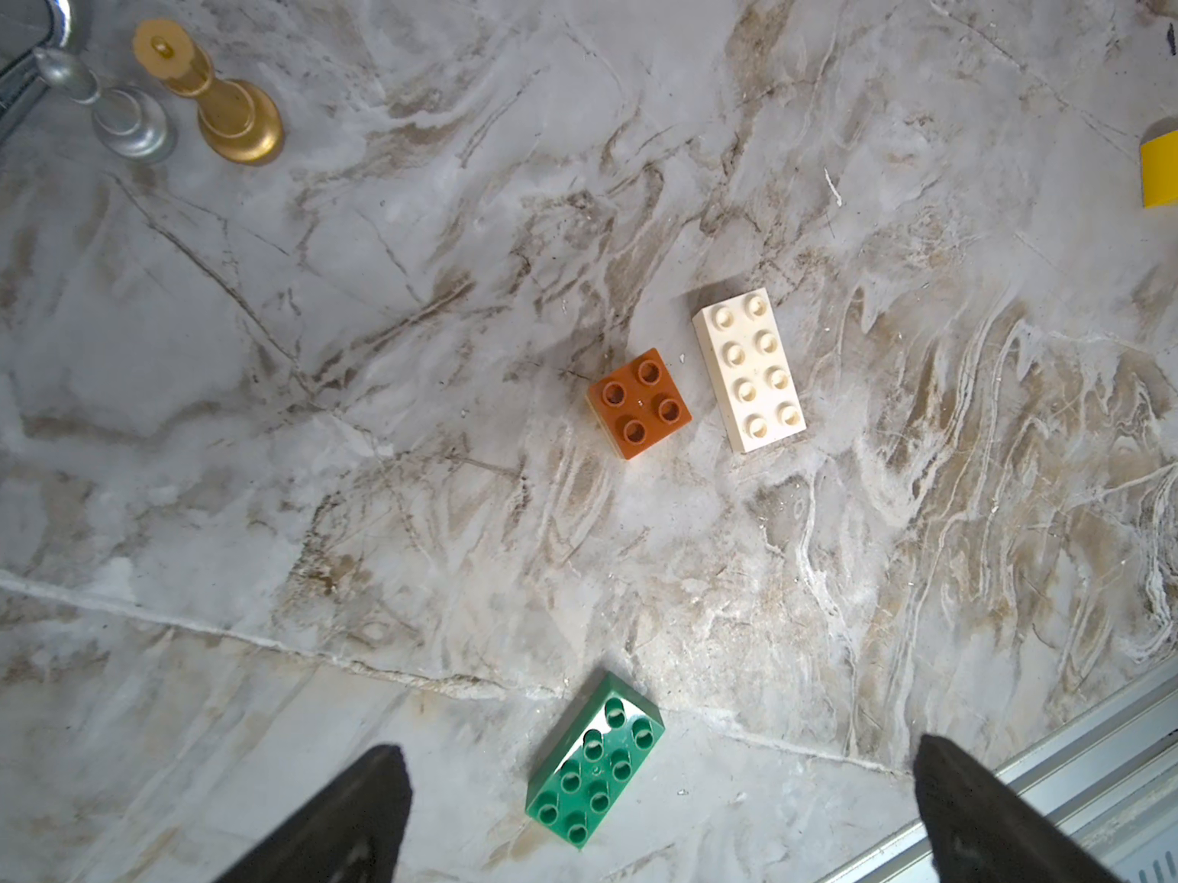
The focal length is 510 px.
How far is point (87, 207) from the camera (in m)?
0.204
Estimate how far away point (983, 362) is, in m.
0.275
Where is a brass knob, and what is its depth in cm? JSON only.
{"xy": [239, 119], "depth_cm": 19.7}
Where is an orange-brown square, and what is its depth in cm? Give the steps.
Location: (641, 411)
Opposite edges: (603, 426), (674, 384)
Apparent span = √((674 - 603)² + (426 - 384)²) = 82 px
Actual span ≈ 3.3 cm
Distance = focal length · actual span / apparent span = 510 · 3.3 / 82 = 20.5 cm
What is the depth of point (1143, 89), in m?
0.282
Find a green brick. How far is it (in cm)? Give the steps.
Location: (585, 774)
Opposite edges: (561, 738), (628, 785)
Apparent span = √((628 - 561)² + (785 - 738)²) = 82 px
Actual span ≈ 3.6 cm
Distance = focal length · actual span / apparent span = 510 · 3.6 / 82 = 22.4 cm
